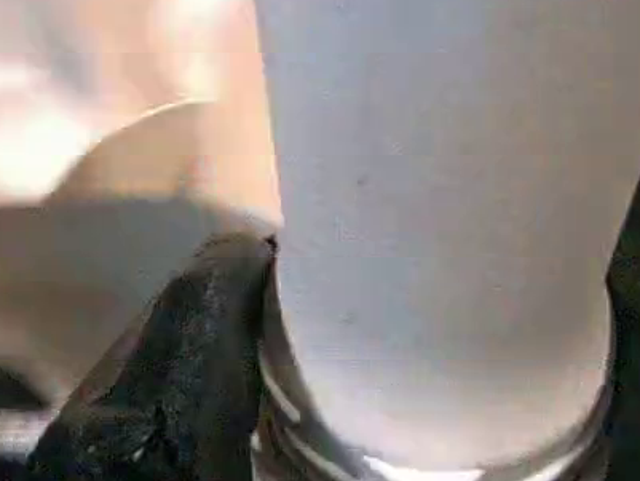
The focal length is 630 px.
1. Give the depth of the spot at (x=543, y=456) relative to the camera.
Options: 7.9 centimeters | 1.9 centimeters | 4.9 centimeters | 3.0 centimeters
7.9 centimeters
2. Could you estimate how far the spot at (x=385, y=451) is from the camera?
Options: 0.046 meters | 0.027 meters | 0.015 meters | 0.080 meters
0.080 meters
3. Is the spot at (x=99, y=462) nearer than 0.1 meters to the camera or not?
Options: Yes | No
Yes
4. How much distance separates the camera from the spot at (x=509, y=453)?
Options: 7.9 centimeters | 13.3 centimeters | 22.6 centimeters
7.9 centimeters
